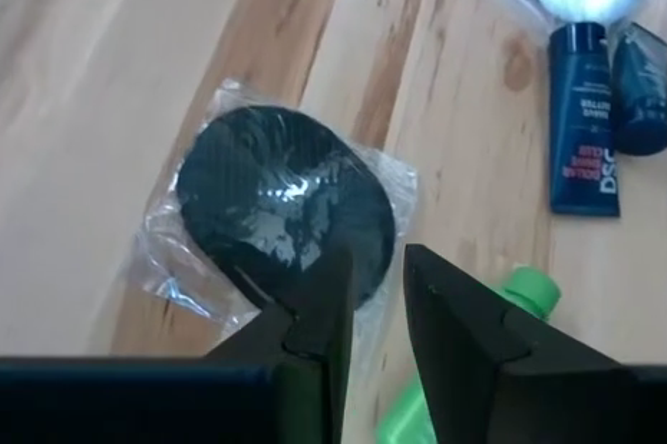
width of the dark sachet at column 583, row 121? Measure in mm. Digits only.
33
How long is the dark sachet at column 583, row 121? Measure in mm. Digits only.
103
